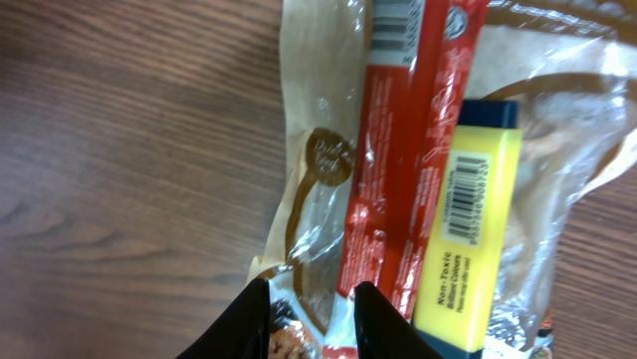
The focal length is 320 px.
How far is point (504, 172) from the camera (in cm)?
9.4
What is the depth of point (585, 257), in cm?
13.7
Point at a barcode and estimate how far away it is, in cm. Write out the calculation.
Position in the image: (396, 20)
Edges: (372, 30), (419, 33)
Span in pixels = √((419 - 372)² + (33 - 30)²) = 47 px
True span ≈ 1.3 cm
Distance = focal length · true span / span in pixels = 320 · 1.3 / 47 = 8.9 cm
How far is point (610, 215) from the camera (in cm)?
13.0
